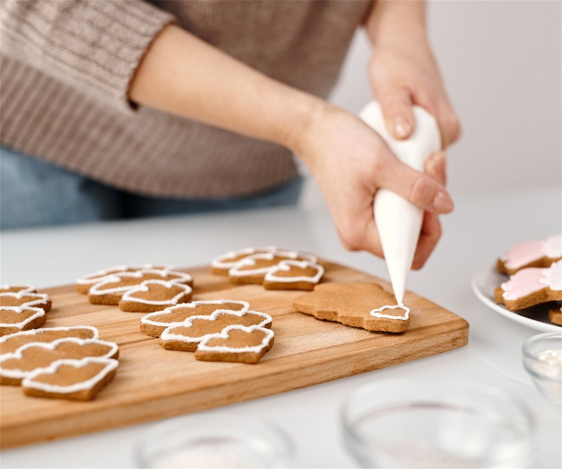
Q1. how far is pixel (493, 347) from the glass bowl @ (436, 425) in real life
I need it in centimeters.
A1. I get 18cm.

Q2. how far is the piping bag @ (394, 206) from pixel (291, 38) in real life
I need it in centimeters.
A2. I get 37cm.

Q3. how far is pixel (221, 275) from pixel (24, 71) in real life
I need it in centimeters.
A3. I get 39cm.

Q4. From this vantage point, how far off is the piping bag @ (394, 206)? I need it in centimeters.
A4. About 79cm.

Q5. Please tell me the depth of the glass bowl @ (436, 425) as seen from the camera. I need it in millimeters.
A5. The depth is 562mm.

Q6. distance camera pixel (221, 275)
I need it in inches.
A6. About 35in.

